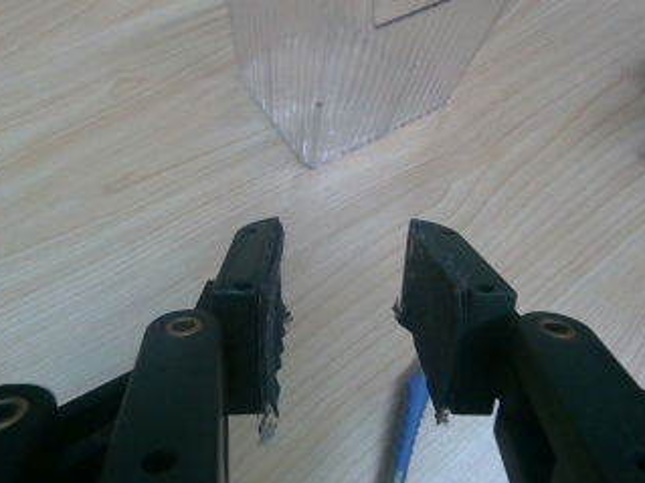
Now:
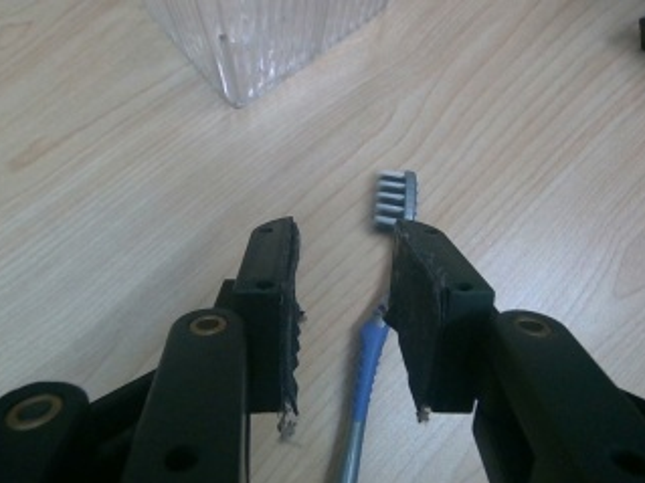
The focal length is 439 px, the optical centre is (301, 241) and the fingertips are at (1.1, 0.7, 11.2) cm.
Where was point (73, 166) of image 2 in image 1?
[159, 198]
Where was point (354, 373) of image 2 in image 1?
[398, 422]
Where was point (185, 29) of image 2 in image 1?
[281, 96]
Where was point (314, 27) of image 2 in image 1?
[383, 112]
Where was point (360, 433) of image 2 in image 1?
[401, 482]
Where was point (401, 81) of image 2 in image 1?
[455, 165]
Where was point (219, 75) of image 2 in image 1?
[302, 136]
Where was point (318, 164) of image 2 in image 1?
[377, 226]
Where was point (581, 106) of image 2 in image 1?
[616, 207]
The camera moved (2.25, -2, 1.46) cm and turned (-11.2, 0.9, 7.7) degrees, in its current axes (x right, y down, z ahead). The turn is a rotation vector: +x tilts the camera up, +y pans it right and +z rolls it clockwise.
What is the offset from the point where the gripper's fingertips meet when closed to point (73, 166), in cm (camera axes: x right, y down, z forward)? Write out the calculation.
Same point in image 1: (159, 198)
Lens distortion: small
With the camera's turn undone = (159, 198) rotated by (11.2, -0.9, -7.7) degrees = (136, 129)
Disparity in x = 136 - 73 = 63 px
Pixels from centre = 136 - 301 = -165 px
Depth = (focal length · move right - pixels from centre · move ahead) / disparity = (439 · 2.25 - (-165) · 1.46) / 63 = (987.75 - (-240.9)) / 63 = 1228.65 / 63 = 19.5 cm
Right of the camera = (x - centre x) · depth / focal length = (73 - 301) · 19.5 / 439 = -10.1 cm
Down from the camera = (y - centre y) · depth / focal length = (166 - 241) · 19.5 / 439 = -3.3 cm
From the fingertips = (right, down, depth) - fingertips = (-10.1, -3.3, 19.5) - (1.1, 0.7, 11.2) = (-11.2, -4.0, 8.3) cm
Between the fingers? no
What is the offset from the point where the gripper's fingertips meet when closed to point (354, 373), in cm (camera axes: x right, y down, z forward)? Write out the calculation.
Same point in image 1: (398, 422)
Lens distortion: small
With the camera's turn undone = (398, 422) rotated by (11.2, -0.9, -7.7) degrees = (402, 315)
Disparity in y = 315 - 373 = -58 px
Pixels from centre = 315 - 241 = 74 px
Depth = (focal length · move down - pixels from centre · move ahead) / disparity = (439 · (-2) - 74 · 1.46) / (-58) = (-878 - 108.04) / (-58) = -986.04 / (-58) = 17.0 cm
Right of the camera = (x - centre x) · depth / focal length = (354 - 301) · 17.0 / 439 = 2.1 cm
Down from the camera = (y - centre y) · depth / focal length = (373 - 241) · 17.0 / 439 = 5.1 cm
From the fingertips = (right, down, depth) - fingertips = (2.1, 5.1, 17.0) - (1.1, 0.7, 11.2) = (1.0, 4.4, 5.8) cm
Between the fingers? no
